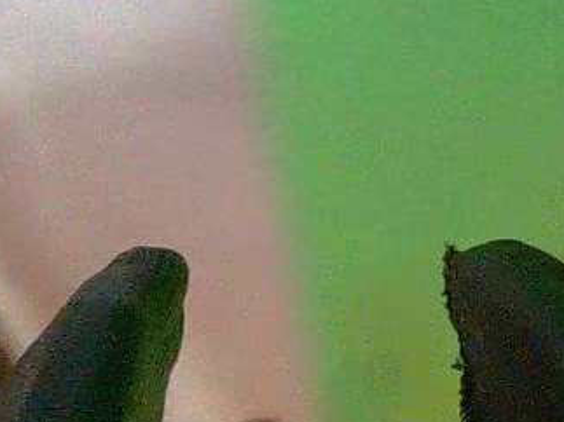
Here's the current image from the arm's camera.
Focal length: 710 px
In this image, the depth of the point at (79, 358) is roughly 2.8 inches.
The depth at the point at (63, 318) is 3.1 inches.
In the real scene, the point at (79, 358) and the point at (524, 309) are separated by 1.9 inches, point to point.
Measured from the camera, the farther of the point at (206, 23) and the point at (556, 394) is the point at (206, 23).
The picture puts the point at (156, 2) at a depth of 6.7 inches.
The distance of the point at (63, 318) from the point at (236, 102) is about 4.0 inches.
